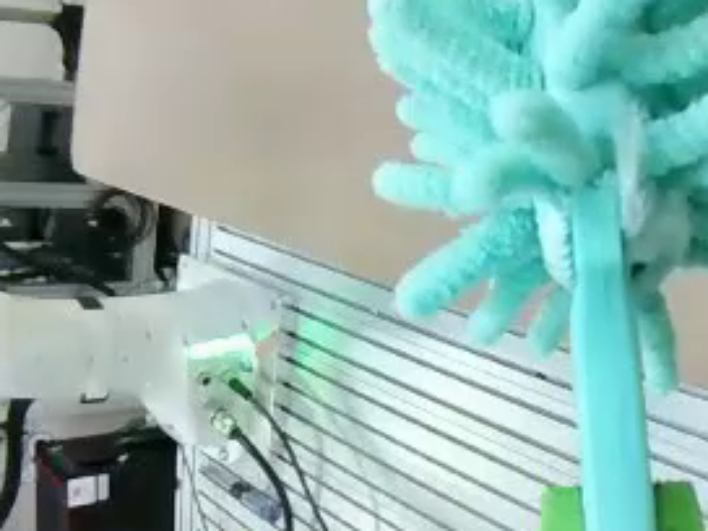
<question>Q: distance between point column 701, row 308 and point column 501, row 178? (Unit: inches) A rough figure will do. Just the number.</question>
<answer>16</answer>
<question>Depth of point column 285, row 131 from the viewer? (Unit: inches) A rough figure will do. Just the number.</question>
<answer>32</answer>
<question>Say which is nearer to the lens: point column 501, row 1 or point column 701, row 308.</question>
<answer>point column 501, row 1</answer>
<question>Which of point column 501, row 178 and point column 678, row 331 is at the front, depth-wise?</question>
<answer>point column 501, row 178</answer>
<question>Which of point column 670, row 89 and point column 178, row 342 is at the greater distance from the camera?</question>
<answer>point column 178, row 342</answer>
